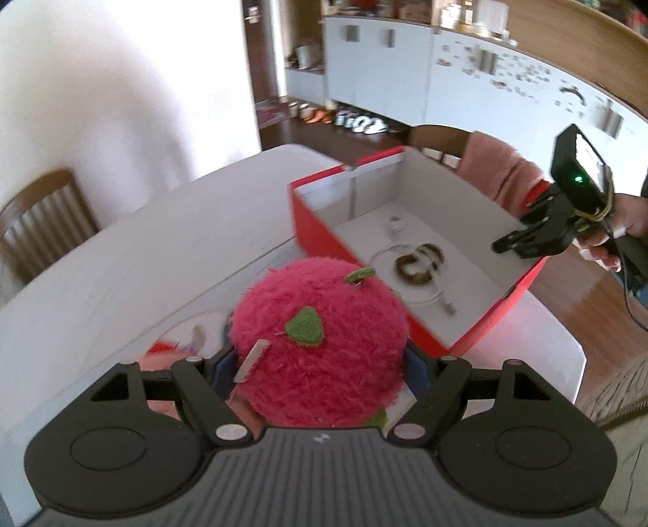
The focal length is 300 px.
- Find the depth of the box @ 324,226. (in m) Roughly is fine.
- 0.32 m.
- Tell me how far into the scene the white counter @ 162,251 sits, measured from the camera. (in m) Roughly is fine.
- 0.46 m.
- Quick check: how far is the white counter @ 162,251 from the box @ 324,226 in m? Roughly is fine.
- 0.30 m.
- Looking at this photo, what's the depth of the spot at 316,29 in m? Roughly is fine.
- 2.14 m.
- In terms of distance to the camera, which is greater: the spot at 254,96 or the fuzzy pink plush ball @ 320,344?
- The spot at 254,96.
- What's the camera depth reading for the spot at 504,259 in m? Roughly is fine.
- 0.36 m.
